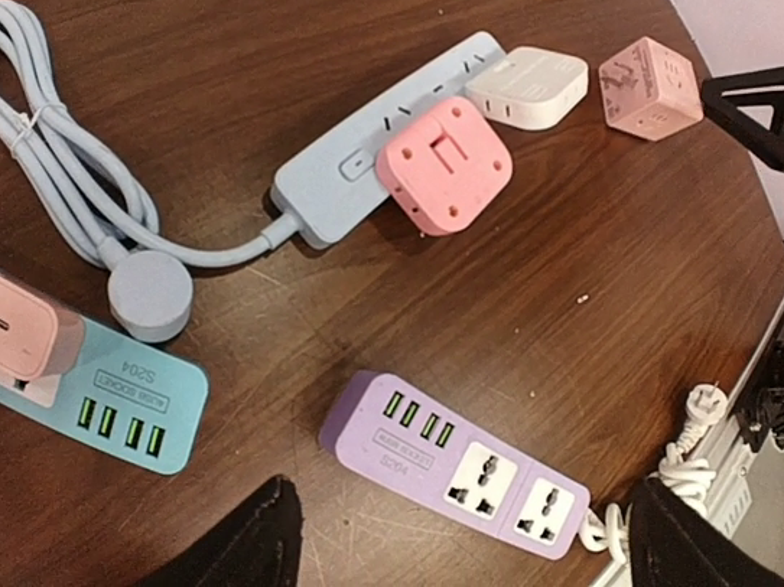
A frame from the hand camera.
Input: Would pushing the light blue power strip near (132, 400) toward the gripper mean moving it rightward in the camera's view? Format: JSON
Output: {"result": "yes"}
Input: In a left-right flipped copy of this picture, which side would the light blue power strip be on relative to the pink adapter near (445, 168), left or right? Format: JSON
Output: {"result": "right"}
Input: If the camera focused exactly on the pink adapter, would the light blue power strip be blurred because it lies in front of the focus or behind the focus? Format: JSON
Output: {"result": "in front of the focus"}
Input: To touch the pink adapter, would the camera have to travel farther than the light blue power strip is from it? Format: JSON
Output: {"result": "yes"}
